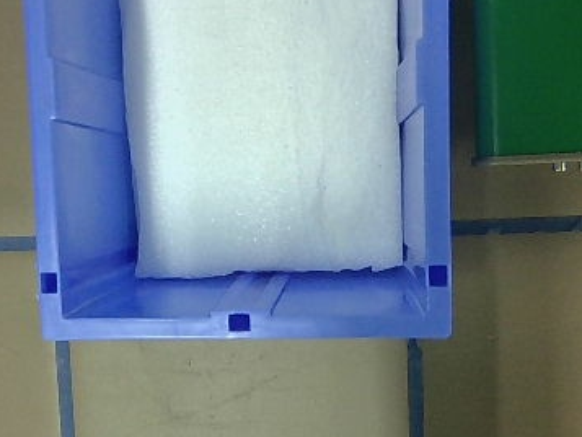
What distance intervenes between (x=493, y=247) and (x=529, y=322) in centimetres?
5.4

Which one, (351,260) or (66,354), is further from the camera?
(66,354)

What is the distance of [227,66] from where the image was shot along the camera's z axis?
460 millimetres

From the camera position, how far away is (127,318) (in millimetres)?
364

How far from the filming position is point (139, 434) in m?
0.513

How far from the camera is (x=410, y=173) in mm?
413

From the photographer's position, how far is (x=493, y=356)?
49.5cm

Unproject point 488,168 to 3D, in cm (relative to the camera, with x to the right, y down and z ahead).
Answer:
(12.5, -3.1, 48.9)

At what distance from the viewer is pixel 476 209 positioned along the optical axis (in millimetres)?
491

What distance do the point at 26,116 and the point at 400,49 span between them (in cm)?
25.0

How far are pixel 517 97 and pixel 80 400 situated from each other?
13.50 inches

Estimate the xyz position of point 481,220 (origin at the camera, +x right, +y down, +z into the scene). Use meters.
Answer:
(0.122, 0.002, 0.491)

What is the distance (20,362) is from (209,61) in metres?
0.246

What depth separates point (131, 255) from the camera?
466 mm

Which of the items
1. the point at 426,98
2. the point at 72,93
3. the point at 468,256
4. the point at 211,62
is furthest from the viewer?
the point at 468,256

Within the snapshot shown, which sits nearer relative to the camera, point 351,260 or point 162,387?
point 351,260

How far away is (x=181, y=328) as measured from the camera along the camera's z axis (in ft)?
1.179

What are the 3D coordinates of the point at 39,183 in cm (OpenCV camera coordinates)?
(-12.3, -1.7, 36.6)

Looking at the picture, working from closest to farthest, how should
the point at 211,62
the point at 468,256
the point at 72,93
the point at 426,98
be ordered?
the point at 426,98, the point at 72,93, the point at 211,62, the point at 468,256

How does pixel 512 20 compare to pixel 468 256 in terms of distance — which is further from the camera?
pixel 468 256

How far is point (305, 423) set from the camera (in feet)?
1.657

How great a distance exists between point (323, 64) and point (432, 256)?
0.516 feet

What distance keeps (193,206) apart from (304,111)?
0.292ft
